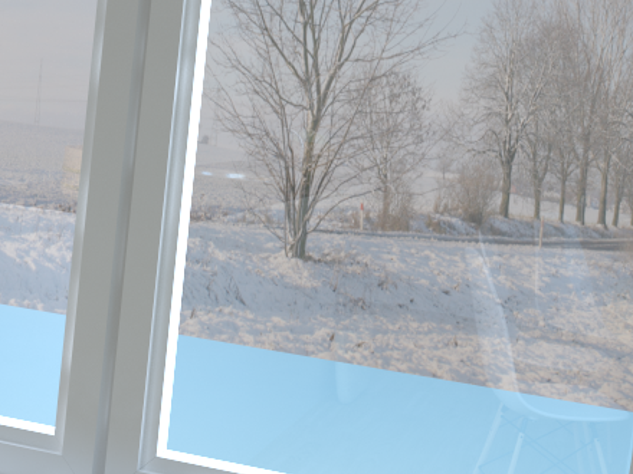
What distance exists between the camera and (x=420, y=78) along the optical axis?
2235 millimetres

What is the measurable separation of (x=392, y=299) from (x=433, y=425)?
227 millimetres

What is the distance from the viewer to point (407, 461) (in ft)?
7.56

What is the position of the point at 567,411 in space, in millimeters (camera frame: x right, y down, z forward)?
(418, 288, 2228)

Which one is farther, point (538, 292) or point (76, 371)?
point (76, 371)

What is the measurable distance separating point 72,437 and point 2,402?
176 millimetres

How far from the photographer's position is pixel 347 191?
2.29 m

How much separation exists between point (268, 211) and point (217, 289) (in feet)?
0.57

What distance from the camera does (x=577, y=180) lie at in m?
2.18

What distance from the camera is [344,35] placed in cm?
226

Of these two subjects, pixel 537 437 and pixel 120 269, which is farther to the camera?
pixel 120 269

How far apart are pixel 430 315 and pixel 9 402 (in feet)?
2.78

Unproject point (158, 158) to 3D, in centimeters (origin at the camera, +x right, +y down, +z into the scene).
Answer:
(-29, -14, 234)

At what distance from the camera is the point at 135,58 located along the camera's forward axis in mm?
2346

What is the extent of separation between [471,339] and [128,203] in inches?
26.8

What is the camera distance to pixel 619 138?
216 centimetres

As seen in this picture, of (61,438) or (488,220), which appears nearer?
(488,220)

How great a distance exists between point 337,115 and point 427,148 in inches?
6.8

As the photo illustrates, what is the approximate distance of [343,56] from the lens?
227 centimetres

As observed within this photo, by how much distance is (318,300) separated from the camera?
7.61 feet

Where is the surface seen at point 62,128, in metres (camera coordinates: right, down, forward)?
(-0.49, -0.21, 2.42)
